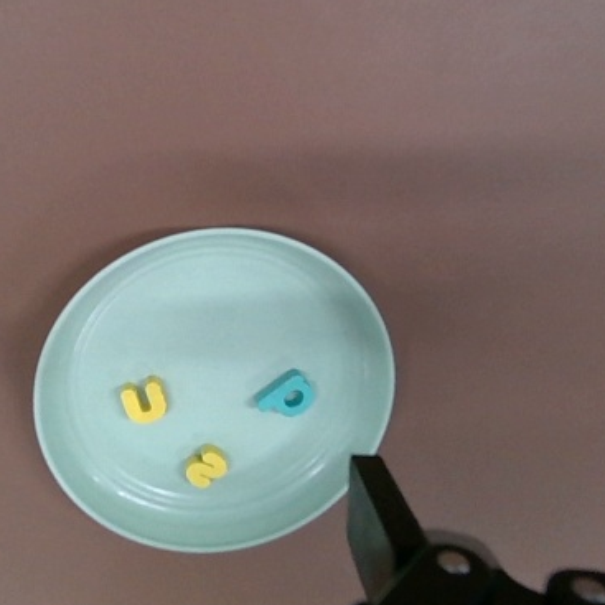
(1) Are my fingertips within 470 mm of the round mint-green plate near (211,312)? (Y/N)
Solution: Y
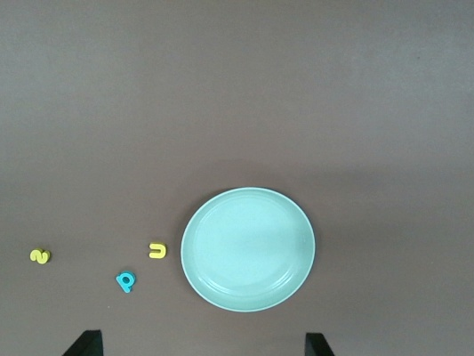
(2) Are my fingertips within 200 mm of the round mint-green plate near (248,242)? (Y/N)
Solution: N
